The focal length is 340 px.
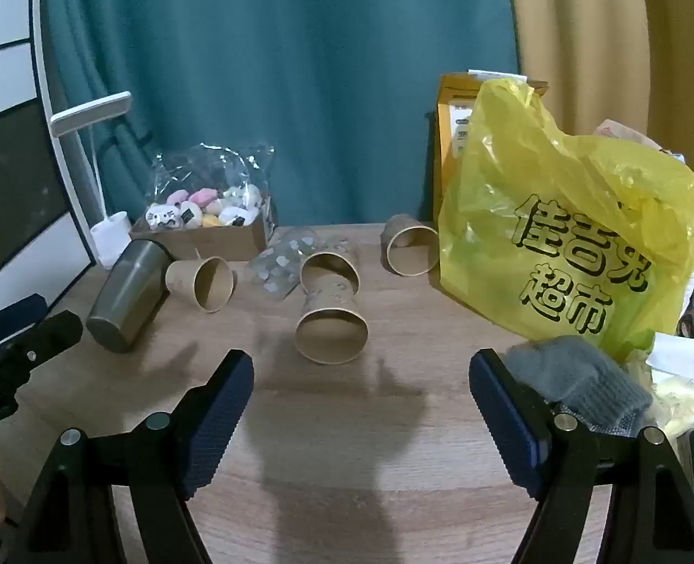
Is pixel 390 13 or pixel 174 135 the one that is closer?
pixel 390 13

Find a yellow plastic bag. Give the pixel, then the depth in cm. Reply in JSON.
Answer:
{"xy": [569, 236], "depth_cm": 29.3}

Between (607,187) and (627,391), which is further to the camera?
(607,187)

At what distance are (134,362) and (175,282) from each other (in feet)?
0.402

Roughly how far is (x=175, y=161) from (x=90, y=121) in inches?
7.06

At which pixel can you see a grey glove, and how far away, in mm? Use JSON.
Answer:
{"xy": [579, 385], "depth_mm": 219}

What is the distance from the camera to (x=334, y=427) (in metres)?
0.285

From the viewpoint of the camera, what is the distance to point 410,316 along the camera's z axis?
1.280 feet

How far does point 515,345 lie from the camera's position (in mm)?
326

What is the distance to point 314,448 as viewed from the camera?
0.268 meters

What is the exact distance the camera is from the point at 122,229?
1.866 feet

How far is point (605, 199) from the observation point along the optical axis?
0.214 meters

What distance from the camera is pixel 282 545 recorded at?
19.7cm

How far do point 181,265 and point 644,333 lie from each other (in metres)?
0.547

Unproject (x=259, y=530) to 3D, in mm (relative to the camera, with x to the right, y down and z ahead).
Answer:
(-71, 196, 207)

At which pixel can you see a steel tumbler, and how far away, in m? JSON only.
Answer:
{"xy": [128, 292], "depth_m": 0.370}

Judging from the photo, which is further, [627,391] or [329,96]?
[329,96]

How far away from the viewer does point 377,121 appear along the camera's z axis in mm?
462

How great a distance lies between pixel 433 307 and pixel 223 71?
48.1cm

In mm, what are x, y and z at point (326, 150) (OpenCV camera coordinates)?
(-35, -220, 536)
